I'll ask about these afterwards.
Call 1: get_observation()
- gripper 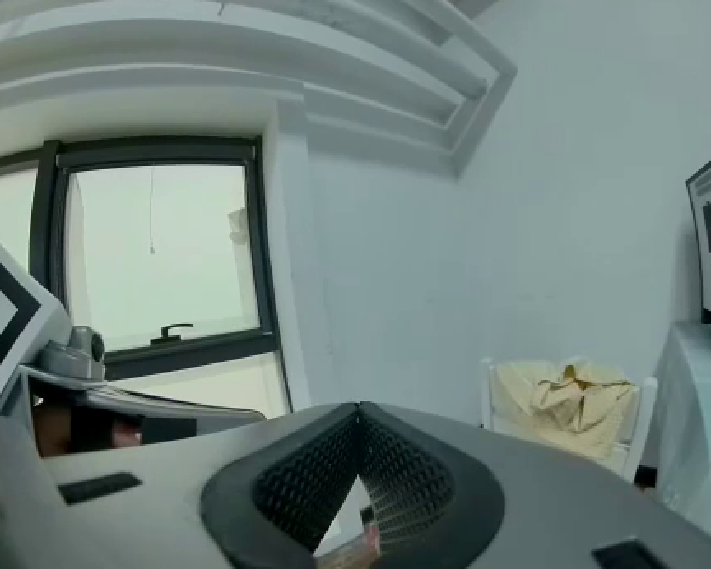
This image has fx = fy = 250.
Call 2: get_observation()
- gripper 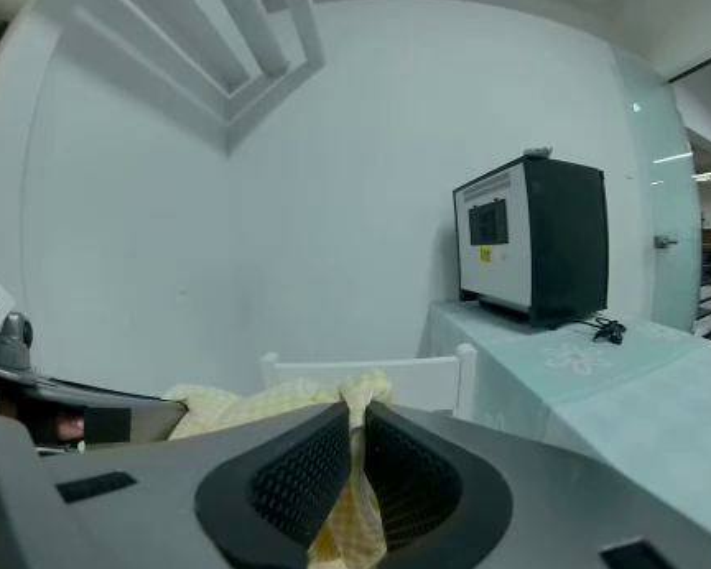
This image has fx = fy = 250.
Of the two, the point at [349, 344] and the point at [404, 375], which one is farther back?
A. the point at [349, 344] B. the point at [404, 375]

A

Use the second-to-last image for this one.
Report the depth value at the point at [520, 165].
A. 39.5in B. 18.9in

A

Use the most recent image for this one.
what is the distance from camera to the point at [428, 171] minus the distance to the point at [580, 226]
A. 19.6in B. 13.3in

A

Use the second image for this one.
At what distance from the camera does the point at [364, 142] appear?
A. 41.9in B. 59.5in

A

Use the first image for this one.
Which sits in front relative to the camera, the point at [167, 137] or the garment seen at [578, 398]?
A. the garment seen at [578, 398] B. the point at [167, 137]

A

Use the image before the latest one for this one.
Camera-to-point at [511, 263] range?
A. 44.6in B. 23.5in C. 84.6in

A

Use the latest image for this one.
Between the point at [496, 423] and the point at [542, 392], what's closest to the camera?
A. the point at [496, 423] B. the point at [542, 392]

B

